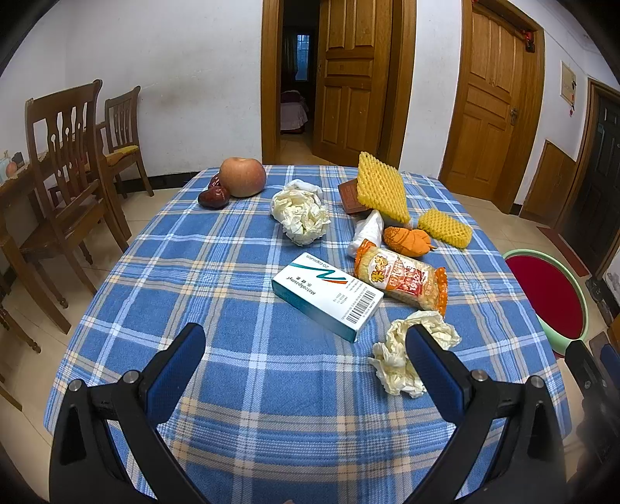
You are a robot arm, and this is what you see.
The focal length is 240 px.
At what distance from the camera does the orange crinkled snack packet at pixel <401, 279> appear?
around 8.2 inches
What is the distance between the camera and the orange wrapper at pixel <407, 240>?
around 10.3 inches
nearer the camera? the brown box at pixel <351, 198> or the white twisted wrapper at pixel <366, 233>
the white twisted wrapper
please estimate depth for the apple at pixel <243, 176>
around 13.3 inches
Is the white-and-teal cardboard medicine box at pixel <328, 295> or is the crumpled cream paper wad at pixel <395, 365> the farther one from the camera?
the white-and-teal cardboard medicine box
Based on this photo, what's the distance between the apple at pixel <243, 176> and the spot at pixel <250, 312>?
around 8.7 inches
